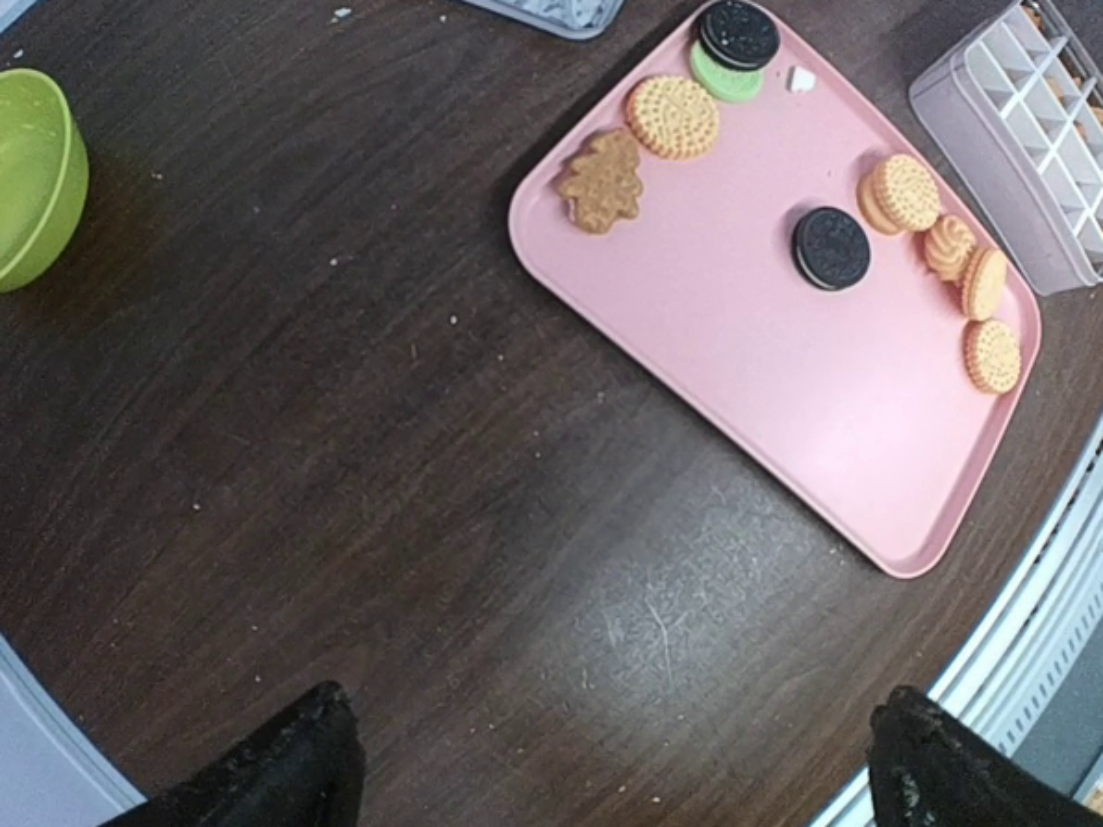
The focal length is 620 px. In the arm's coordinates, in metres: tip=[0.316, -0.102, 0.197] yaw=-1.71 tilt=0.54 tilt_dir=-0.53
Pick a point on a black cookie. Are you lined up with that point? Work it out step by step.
Black cookie: at (829, 243)
Where the gripper would land: (521, 551)
Offset right in the picture ≈ 0.158 m
Offset up in the picture ≈ 0.156 m
Picture right, in the arm's axes = (cos(yaw), sin(yaw)) = (cos(-1.71), sin(-1.71)) = (-0.139, -0.990)
Picture up, in the arm's axes = (-sin(yaw), cos(yaw)) = (0.990, -0.139)
Move = offset right × picture right + offset up × picture up = 0.158 × (-0.139, -0.990) + 0.156 × (0.990, -0.139) = (0.132, -0.178) m
Goal = tip + move = (0.316, -0.102) + (0.132, -0.178) = (0.448, -0.280) m
Length of the move = √(0.132² + (-0.178)²) = 0.222 m
Lined up (within 0.02 m)? 0.222 ≥ 0.02, so no
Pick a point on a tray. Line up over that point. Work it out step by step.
Tray: at (842, 388)
Where the gripper would land: (521, 551)
Offset right in the picture ≈ 0.169 m
Offset up in the picture ≈ 0.080 m
Picture right, in the arm's axes = (cos(yaw), sin(yaw)) = (cos(-1.71), sin(-1.71)) = (-0.139, -0.990)
Picture up, in the arm's axes = (-sin(yaw), cos(yaw)) = (0.990, -0.139)
Move = offset right × picture right + offset up × picture up = 0.169 × (-0.139, -0.990) + 0.080 × (0.990, -0.139) = (0.056, -0.178) m
Goal = tip + move = (0.316, -0.102) + (0.056, -0.178) = (0.372, -0.280) m
Length of the move = √(0.056² + (-0.178)²) = 0.187 m
Already lined up (within 0.02 m)? 0.187 ≥ 0.02, so no
